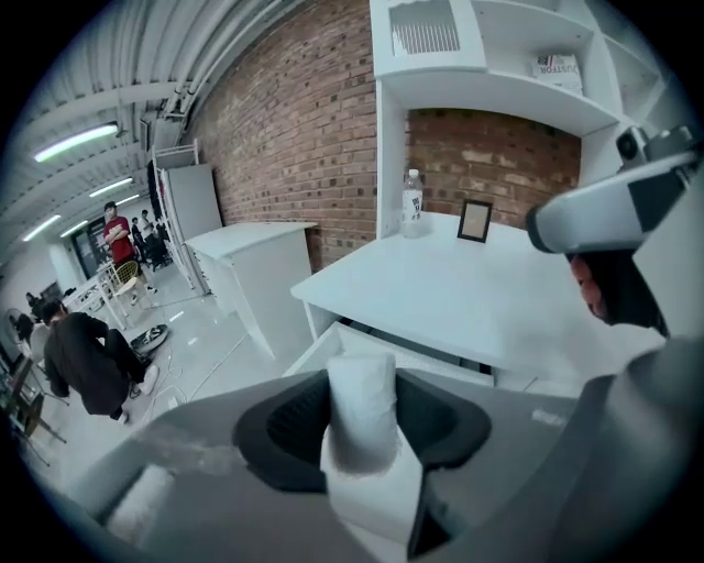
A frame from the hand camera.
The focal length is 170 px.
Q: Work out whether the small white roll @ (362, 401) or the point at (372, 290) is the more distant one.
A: the point at (372, 290)
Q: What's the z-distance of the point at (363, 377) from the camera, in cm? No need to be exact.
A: roughly 10 centimeters
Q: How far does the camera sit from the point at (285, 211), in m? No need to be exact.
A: roughly 1.06 meters
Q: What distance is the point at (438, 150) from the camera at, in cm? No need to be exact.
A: roughly 50 centimeters
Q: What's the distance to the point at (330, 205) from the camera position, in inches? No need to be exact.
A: roughly 34 inches
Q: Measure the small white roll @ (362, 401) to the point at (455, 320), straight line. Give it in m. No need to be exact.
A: roughly 0.17 meters
